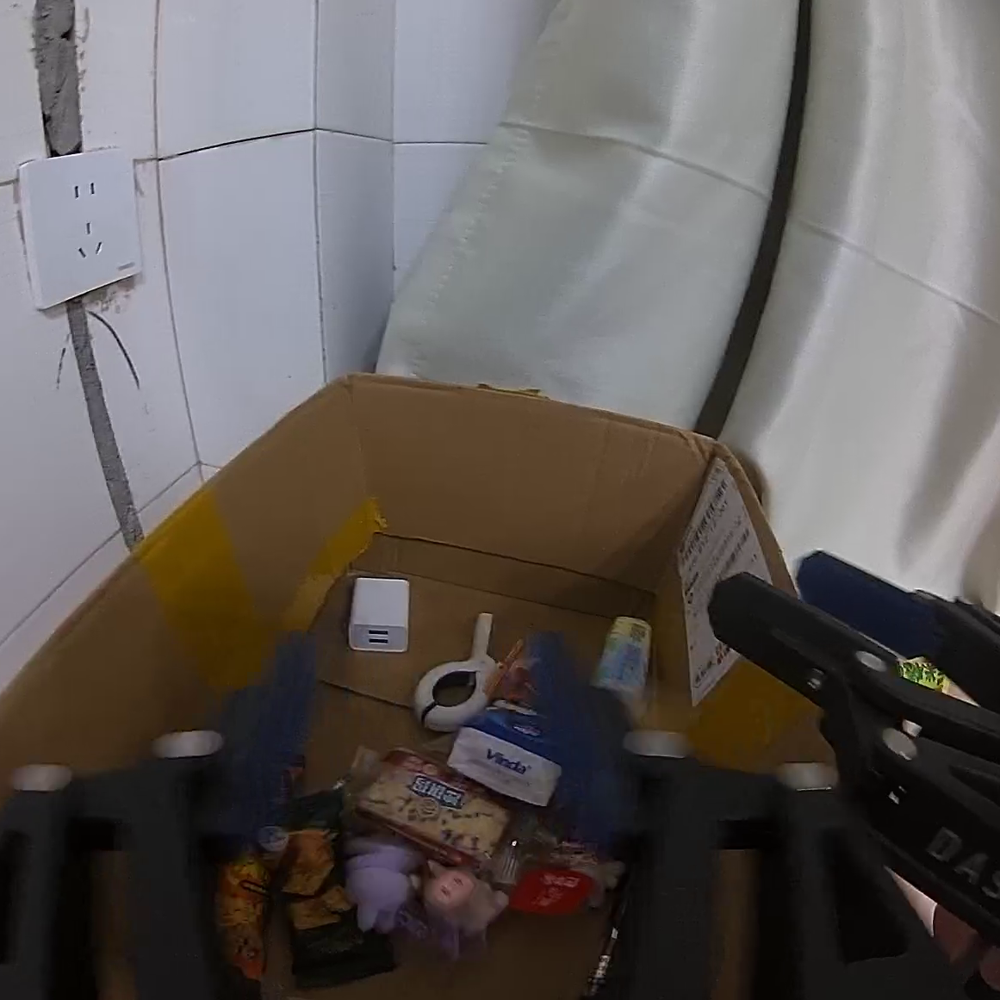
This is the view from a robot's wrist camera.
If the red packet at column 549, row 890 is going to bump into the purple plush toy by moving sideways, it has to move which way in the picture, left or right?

left

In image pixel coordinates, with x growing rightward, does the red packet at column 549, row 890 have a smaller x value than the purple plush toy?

no

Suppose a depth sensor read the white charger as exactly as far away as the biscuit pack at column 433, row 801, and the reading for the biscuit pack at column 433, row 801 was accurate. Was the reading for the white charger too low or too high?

too low

